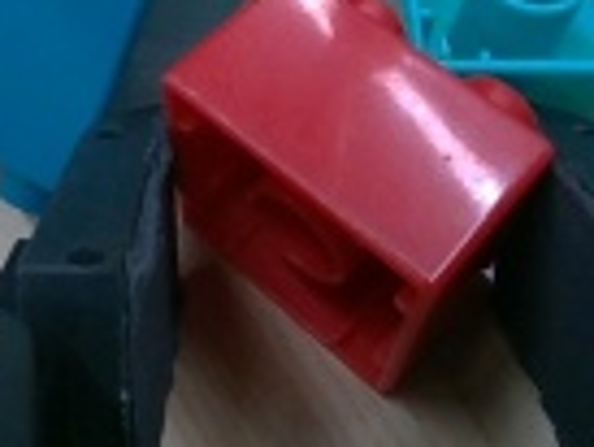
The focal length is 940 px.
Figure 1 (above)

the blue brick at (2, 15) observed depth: 10 cm
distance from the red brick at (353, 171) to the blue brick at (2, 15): 5 cm
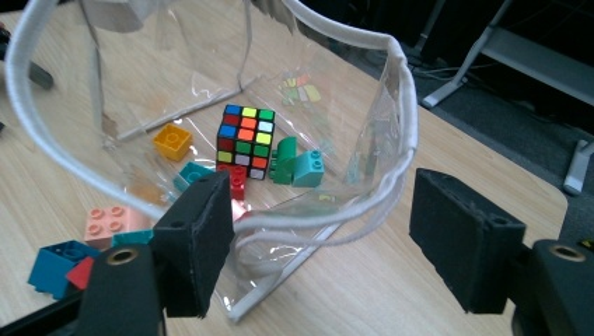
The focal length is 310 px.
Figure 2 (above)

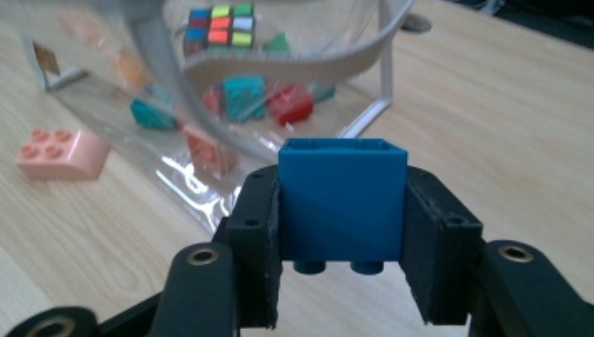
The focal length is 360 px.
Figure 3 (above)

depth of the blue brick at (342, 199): 9 cm
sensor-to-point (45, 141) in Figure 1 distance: 10 cm
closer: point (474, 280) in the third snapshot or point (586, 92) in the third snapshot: Point (474, 280) in the third snapshot
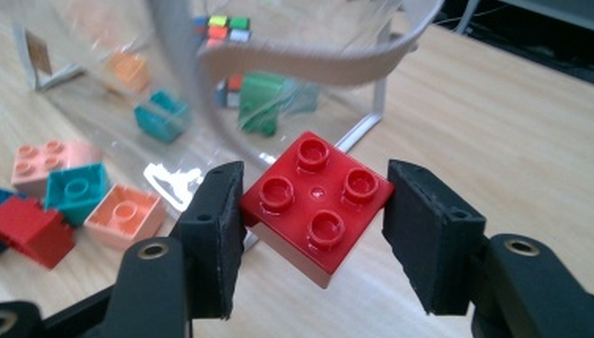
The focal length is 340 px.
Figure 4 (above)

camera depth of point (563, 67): 174 cm
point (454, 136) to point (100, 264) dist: 30 cm
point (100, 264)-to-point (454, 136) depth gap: 11 cm
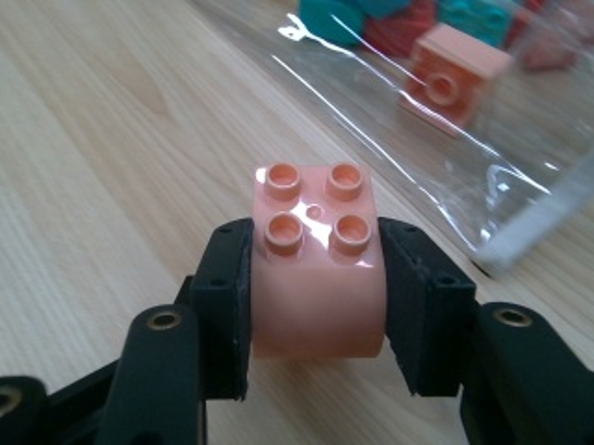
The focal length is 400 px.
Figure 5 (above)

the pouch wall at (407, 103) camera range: 18 cm
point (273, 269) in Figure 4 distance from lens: 21 cm
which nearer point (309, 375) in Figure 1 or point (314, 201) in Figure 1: Point (314, 201) in Figure 1
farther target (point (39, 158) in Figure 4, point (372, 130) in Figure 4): Point (372, 130) in Figure 4
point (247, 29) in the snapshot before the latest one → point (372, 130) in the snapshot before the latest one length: 14 cm
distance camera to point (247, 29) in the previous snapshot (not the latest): 29 cm
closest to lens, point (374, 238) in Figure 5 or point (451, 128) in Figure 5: Point (374, 238) in Figure 5
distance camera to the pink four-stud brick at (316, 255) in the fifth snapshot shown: 9 cm
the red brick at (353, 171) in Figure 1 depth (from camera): 7 cm
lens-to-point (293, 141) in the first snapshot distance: 7 cm
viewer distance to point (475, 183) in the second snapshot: 41 cm
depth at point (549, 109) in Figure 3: 33 cm
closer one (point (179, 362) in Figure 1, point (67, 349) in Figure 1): Point (67, 349) in Figure 1
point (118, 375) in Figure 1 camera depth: 7 cm
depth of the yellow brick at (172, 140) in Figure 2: 34 cm
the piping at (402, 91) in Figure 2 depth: 17 cm
